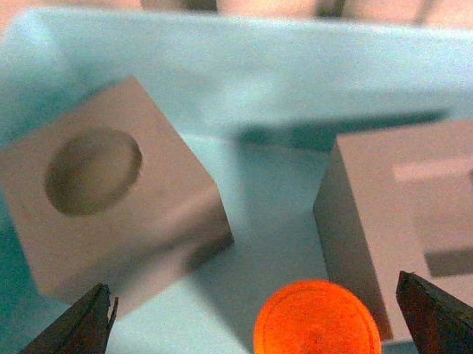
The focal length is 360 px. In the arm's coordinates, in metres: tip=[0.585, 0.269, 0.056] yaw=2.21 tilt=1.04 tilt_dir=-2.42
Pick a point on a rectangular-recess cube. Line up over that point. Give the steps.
Rectangular-recess cube: pixel (404, 202)
Spot straight below the gripper: (251, 345)
Error right in the image ≈ 0.068 m
Error up in the image ≈ 0.045 m
Image right, in the arm's axes = (cos(yaw), sin(yaw)) = (cos(2.21), sin(2.21)) = (-0.597, 0.803)
Image up, in the arm's axes = (-sin(yaw), cos(yaw)) = (-0.803, -0.597)
Move = error right * image right + error up * image up = 0.068 * (-0.597, 0.803) + 0.045 * (-0.803, -0.597) = (-0.077, 0.028) m
New position = tip + move = (0.585, 0.269) + (-0.077, 0.028) = (0.508, 0.297) m
Length of the move = sqrt((-0.077)^2 + 0.028^2) = 0.082 m
Lined up before the move (within 0.02 m)? 0.082 >= 0.02, so no
